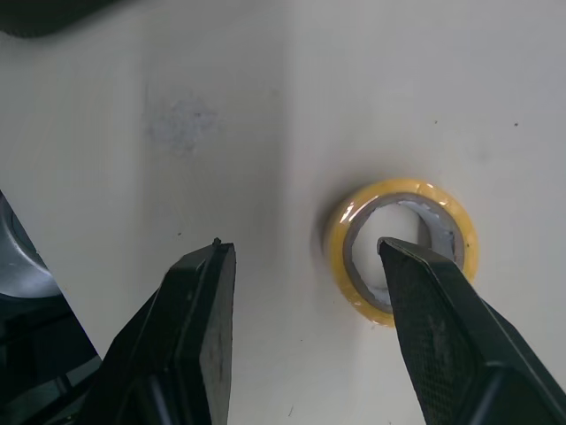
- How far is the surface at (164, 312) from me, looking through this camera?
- 64 mm
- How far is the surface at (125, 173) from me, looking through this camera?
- 116 mm
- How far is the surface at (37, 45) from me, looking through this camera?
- 112 mm
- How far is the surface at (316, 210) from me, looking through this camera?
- 114 mm
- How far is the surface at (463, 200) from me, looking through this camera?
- 111 mm
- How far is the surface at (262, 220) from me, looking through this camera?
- 115 mm
